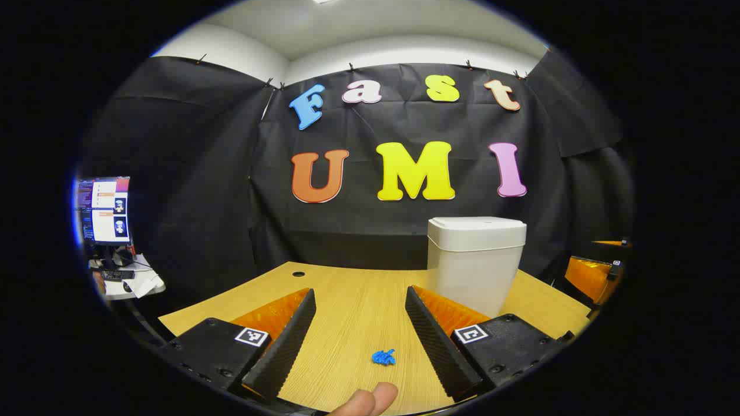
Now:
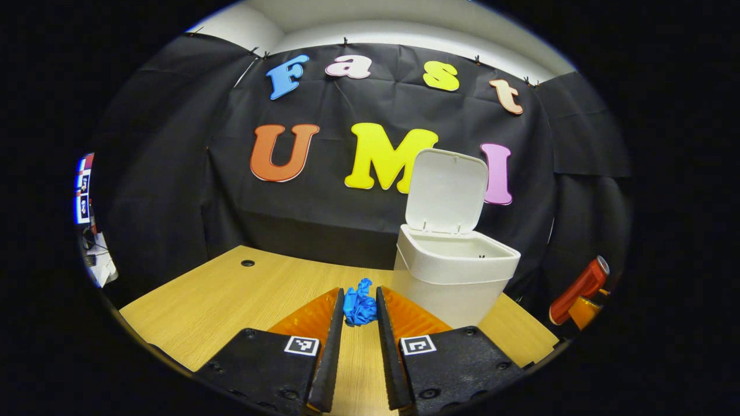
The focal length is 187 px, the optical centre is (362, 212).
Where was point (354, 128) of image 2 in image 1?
[378, 148]
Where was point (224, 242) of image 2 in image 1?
[273, 261]
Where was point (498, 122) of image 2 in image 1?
[500, 121]
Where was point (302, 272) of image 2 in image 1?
[349, 278]
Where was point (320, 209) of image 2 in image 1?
[360, 222]
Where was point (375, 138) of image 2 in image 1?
[398, 155]
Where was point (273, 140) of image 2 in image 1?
[309, 167]
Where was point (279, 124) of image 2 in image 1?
[313, 152]
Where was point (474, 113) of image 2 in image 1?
[478, 118]
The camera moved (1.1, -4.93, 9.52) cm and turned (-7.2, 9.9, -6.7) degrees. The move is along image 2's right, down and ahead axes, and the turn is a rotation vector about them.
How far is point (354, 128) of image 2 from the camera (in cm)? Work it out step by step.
In image 1: (378, 148)
Lens distortion: too large to triangulate
Estimated depth ≈ 66.2 cm
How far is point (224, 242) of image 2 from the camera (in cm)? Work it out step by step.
In image 1: (273, 261)
Lens distortion: too large to triangulate
Estimated depth ≈ 66.4 cm
